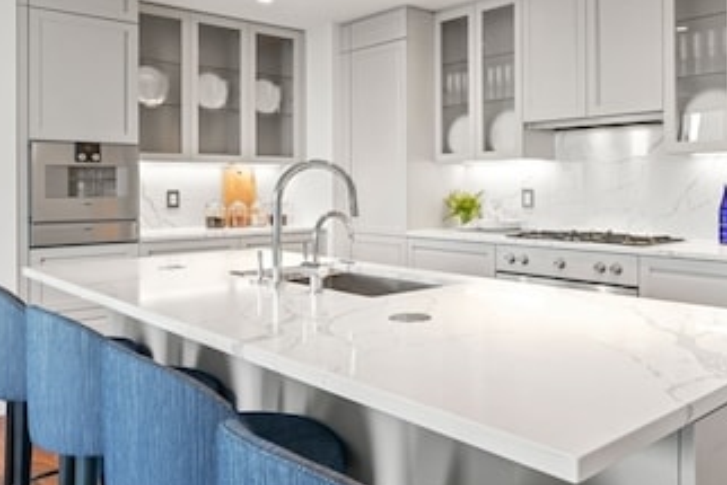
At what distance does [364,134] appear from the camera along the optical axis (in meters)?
4.89

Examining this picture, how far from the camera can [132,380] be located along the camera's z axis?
4.63ft

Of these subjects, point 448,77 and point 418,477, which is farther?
point 448,77

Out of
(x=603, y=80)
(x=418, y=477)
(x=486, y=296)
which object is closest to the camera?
(x=418, y=477)

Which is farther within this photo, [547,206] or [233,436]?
[547,206]

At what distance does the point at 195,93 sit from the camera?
4699mm

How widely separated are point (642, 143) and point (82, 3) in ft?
10.8

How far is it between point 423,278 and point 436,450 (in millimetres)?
897

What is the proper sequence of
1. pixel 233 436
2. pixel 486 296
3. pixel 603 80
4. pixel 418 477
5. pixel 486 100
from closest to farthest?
pixel 233 436 → pixel 418 477 → pixel 486 296 → pixel 603 80 → pixel 486 100

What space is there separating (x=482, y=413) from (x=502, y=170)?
380cm

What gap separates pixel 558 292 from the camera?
6.70 ft

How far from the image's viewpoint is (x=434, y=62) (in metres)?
4.69

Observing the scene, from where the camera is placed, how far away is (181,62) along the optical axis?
4.67 m

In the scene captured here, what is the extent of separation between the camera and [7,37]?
146 inches

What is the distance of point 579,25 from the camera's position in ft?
12.2

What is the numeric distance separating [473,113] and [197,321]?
122 inches

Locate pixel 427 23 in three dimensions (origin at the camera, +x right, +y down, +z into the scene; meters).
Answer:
(0.45, -1.51, 4.63)

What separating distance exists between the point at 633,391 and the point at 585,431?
21 centimetres

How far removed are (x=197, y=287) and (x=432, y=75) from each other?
117 inches

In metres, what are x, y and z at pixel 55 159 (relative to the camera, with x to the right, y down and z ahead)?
(-1.68, -0.47, 3.91)

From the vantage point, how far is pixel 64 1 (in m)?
3.88

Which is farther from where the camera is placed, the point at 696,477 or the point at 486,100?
the point at 486,100

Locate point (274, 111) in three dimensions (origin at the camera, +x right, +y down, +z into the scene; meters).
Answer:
(-0.66, -1.00, 5.21)
